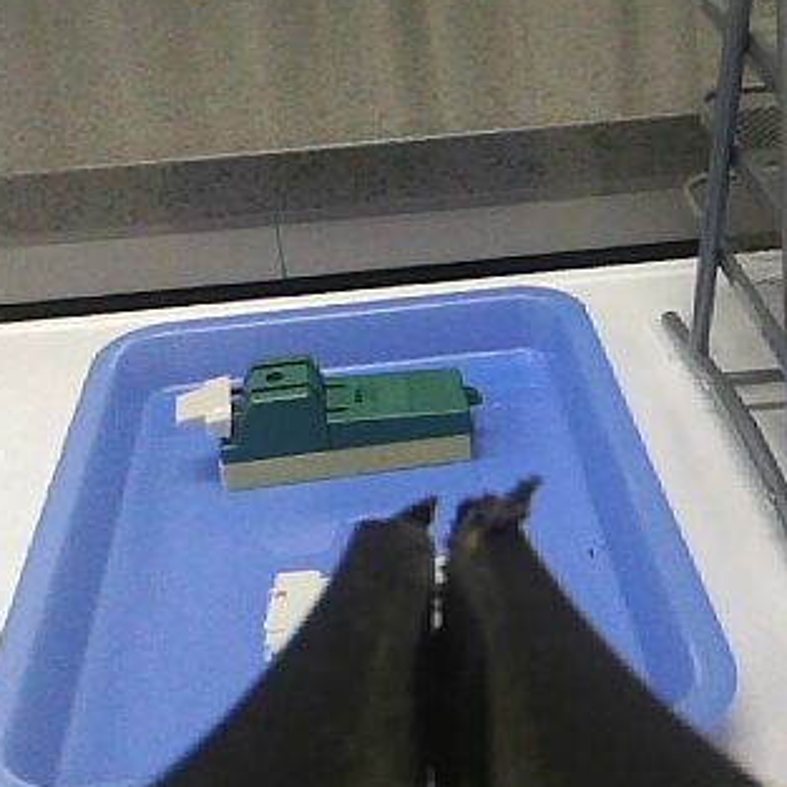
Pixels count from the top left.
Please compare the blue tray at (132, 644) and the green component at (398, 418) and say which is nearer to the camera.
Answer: blue tray
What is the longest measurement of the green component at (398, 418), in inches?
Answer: 4.6
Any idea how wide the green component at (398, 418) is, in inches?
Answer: 1.9
